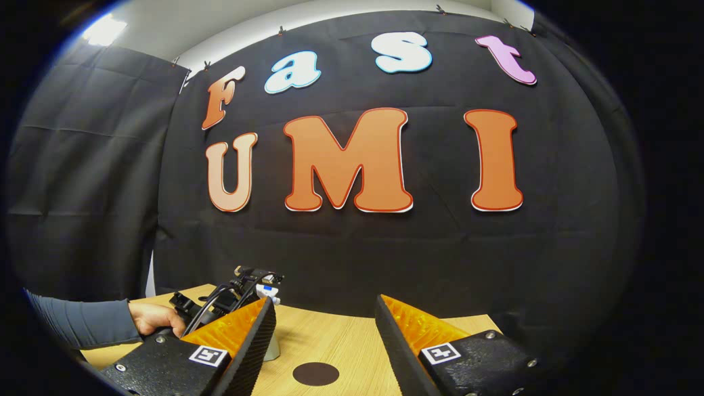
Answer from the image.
Can you tell me which is farther away, pixel (369,70) or the desk at pixel (353,363)?
Pixel (369,70)
Please give distance of pixel (434,142) from pixel (384,269).
~14.9 inches
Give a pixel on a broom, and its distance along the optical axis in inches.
Not in the image
What's the z-distance of pixel (183,122) from the camera?
~28.7 inches
